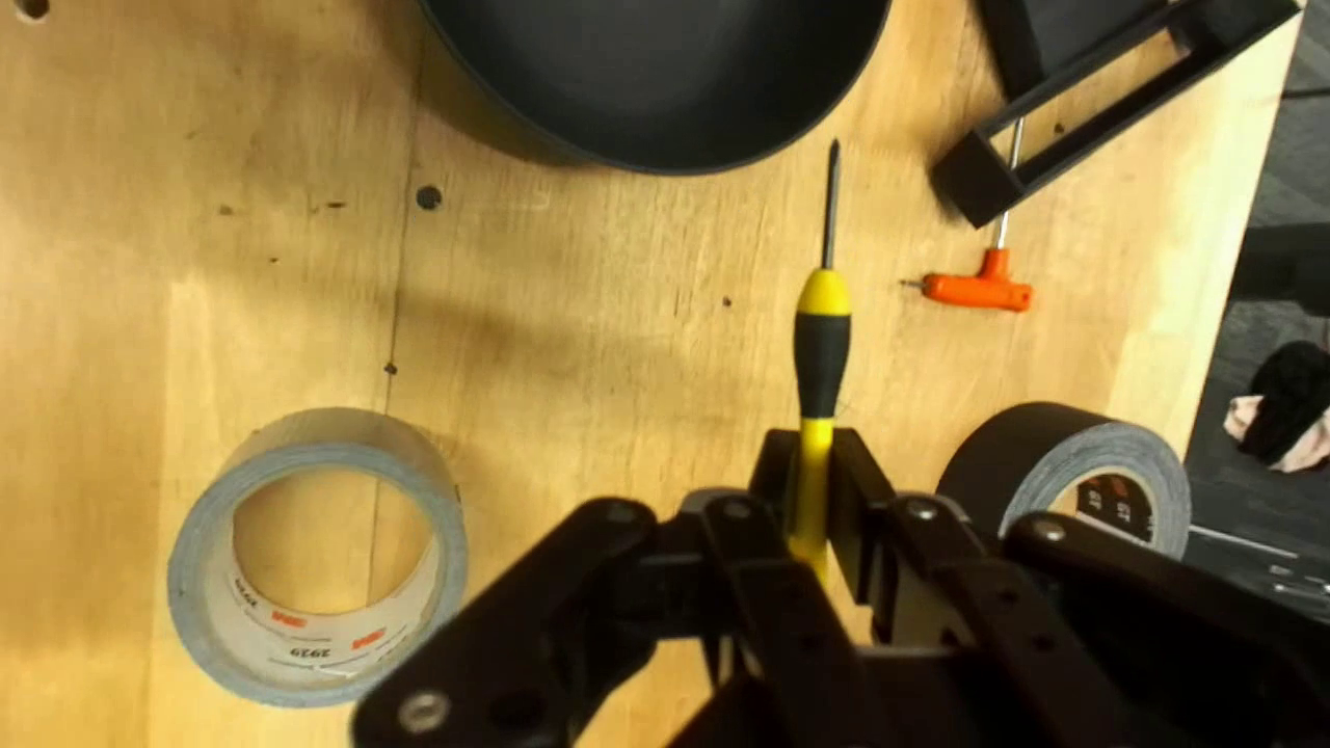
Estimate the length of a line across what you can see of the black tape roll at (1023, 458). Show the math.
Physical size ≈ 12.8 cm
Edge pixels: (951, 459), (1190, 490)
Apparent size = √((1190 - 951)² + (490 - 459)²) = 241 px
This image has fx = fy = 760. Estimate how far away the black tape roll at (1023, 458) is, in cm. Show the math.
Distance from the camera = focal length × physical size / apparent size = 760 × 12.8 / 241 = 40.4 cm
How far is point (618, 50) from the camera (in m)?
0.304
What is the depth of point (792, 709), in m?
0.076
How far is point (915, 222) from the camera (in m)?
0.370
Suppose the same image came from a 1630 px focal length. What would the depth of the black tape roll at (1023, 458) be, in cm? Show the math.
Distance from the camera = focal length × physical size / apparent size = 1630 × 12.8 / 241 = 86.6 cm
